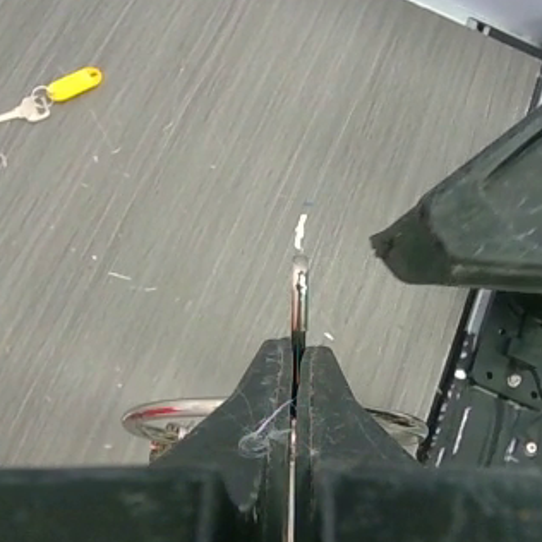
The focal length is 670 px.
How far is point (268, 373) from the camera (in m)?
0.119
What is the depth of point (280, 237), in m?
0.558
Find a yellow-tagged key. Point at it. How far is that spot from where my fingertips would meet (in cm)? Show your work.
Where the fingertips would meet: pixel (290, 355), depth ≈ 14.9 cm
Yellow-tagged key: pixel (84, 79), depth ≈ 56.9 cm
Forward = object depth − fingertip depth = 56.9 − 14.9 = 42.0 cm
Right of the fingertips ≈ -18.1 cm
Down from the fingertips ≈ -18.6 cm
Straight-line distance = √(forward² + right² + down²) = √(42.0² + (-18.1)² + (-18.6)²) = 49.4 cm
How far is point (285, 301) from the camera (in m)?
0.541
